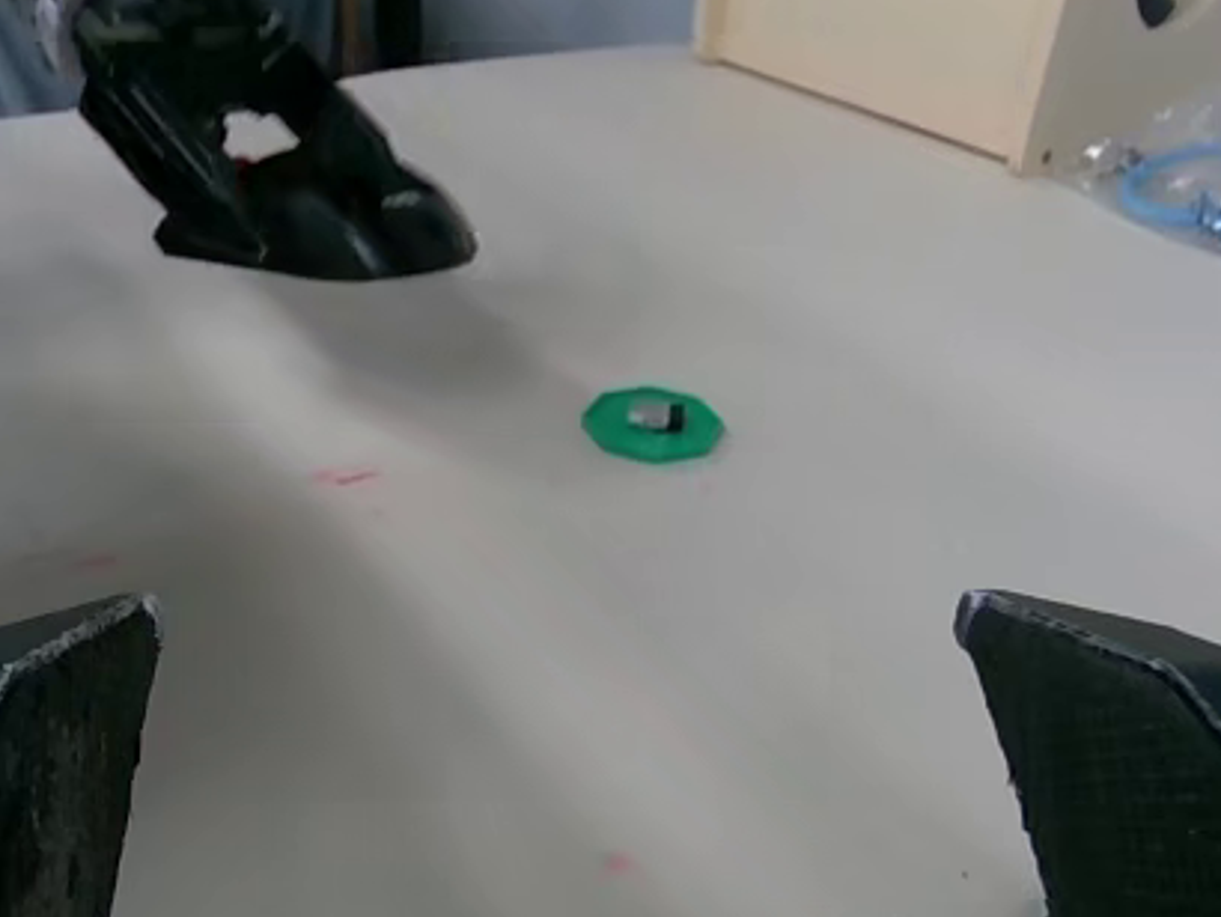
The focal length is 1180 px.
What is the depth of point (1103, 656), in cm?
8.2
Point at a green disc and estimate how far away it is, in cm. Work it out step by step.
Pixel: (653, 421)
Edge pixels: (582, 425), (722, 425)
Span in the image = 722 - 582 = 140 px
Actual span ≈ 4.7 cm
Distance = focal length * actual span / span in the image = 1180 * 4.7 / 140 = 39.6 cm
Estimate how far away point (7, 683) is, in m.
0.072
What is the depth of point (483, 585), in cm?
32.6
